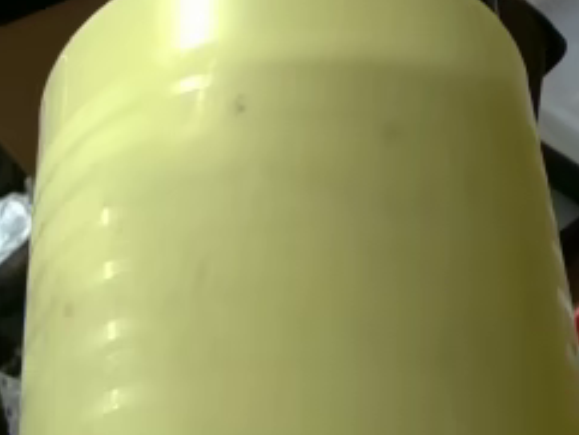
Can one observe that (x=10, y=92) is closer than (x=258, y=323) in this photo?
No

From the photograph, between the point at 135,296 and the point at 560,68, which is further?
the point at 560,68

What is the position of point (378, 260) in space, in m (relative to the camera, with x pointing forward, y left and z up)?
(0.080, -0.009, -0.004)

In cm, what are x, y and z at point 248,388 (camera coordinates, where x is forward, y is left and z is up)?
(7.3, 0.4, -1.5)

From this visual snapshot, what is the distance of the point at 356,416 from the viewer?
7.4cm

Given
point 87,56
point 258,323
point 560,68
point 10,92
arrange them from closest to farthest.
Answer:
point 258,323, point 87,56, point 560,68, point 10,92

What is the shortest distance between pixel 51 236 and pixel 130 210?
0.01m

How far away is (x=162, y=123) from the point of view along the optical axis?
84 millimetres

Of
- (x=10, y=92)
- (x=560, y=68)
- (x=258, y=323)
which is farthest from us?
(x=10, y=92)

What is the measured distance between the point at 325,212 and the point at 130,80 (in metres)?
0.03

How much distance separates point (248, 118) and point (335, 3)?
0.02m

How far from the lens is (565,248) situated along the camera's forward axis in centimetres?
53.2

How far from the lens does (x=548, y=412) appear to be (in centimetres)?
8.3

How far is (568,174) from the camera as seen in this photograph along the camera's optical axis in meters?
0.56

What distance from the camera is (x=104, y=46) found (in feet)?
0.31

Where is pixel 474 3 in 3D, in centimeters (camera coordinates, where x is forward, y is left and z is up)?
(10.1, -2.5, 2.8)

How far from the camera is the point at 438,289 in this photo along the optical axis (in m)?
0.08

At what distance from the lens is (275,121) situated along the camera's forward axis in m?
0.08

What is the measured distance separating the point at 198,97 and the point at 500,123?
0.04 metres

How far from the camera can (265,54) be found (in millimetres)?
85

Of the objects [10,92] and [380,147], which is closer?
[380,147]
